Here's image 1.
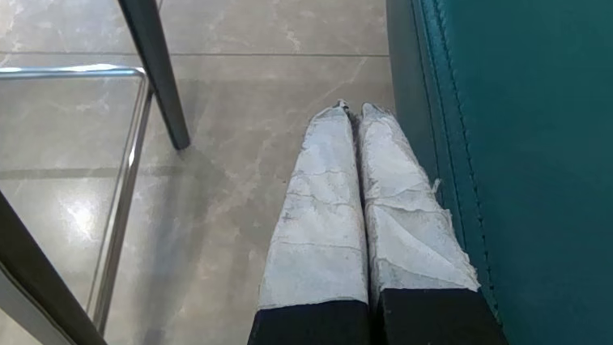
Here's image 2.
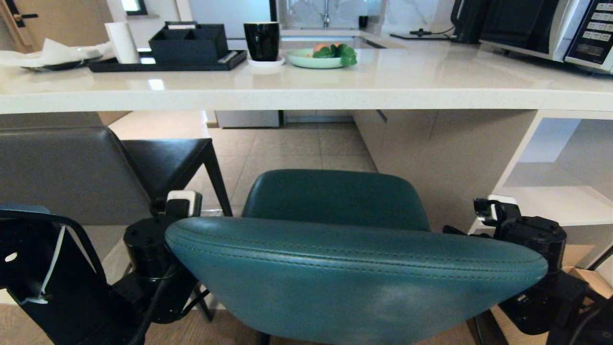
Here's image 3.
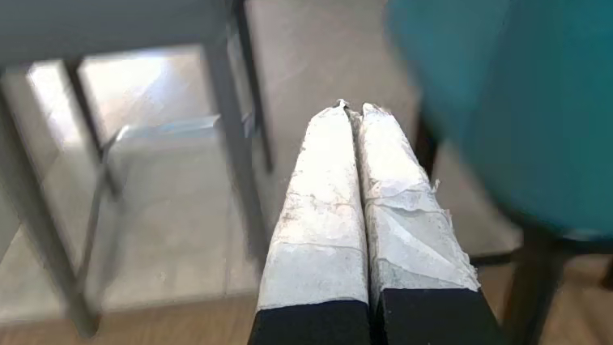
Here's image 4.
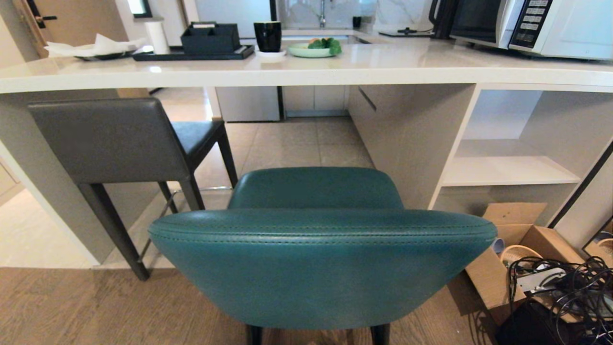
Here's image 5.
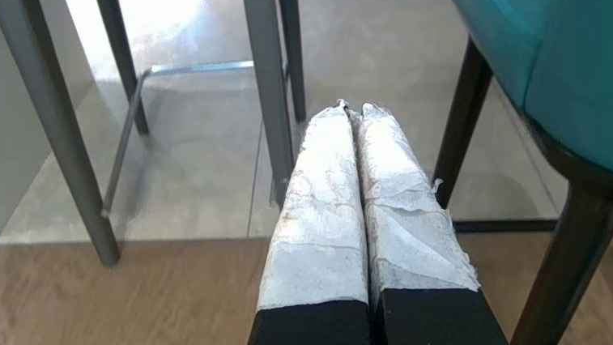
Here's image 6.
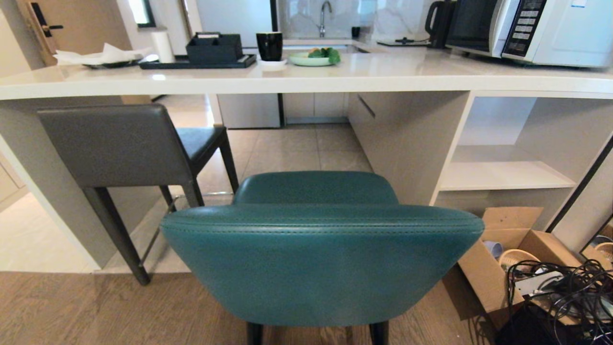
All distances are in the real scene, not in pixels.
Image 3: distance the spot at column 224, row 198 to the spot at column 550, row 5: 109.6 cm
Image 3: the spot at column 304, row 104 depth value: 161.4 cm
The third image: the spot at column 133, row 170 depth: 141.2 cm
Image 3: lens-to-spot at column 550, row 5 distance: 25.5 cm
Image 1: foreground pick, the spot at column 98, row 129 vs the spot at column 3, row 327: the spot at column 3, row 327
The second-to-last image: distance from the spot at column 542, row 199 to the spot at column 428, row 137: 29.7 cm
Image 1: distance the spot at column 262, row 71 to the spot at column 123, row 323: 53.2 cm
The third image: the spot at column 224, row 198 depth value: 129.3 cm
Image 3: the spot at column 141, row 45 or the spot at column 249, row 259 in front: the spot at column 141, row 45
